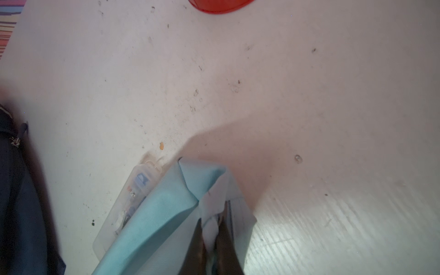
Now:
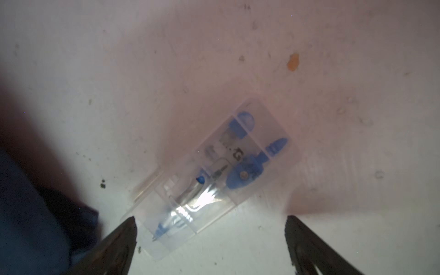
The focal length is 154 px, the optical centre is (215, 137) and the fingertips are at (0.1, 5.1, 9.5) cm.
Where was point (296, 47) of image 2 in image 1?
[161, 139]
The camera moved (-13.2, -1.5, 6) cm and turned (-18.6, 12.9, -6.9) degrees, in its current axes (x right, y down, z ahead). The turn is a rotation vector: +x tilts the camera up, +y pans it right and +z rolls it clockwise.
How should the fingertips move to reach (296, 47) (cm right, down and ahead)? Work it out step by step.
In image 1: (161, 139)
Lens distortion: small
With the camera's turn undone = (161, 139) rotated by (18.6, -12.9, 6.9) degrees = (116, 74)
Disparity in x = 116 − 296 = -180 px
Pixels from centre = 116 − 215 = -99 px
Depth = (focal length × move right − pixels from centre × move ahead) ÷ disparity = (154 × (-13.2) − (-99) × 6) ÷ (-180) = (-2032.8 − (-594)) ÷ (-180) = -1438.8 ÷ (-180) = 8.0 cm
Right of the camera ≈ 4.2 cm
Down from the camera ≈ -4.4 cm
Offset = (right, down, depth) − fingertips = (4.2, -4.4, 8.0) − (0.1, 5.1, 9.5) = (4.1, -9.5, -1.5) cm
Between the fingers? no
